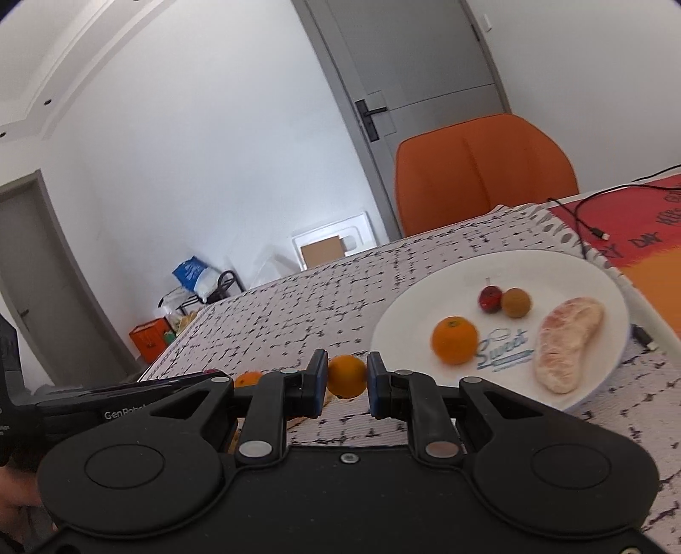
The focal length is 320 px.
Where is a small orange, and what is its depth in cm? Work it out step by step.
Location: (455, 335)
Edge pixels: (454, 316), (454, 364)
Size in the image = 364 - 316 = 48 px
Physical size ≈ 3.6 cm
Depth = focal length · physical size / size in the image = 320 · 3.6 / 48 = 24.0 cm
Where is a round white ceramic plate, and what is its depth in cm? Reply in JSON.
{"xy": [552, 278], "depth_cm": 24.3}
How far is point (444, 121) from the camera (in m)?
1.45
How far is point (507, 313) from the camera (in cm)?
25.0
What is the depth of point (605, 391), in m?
0.15
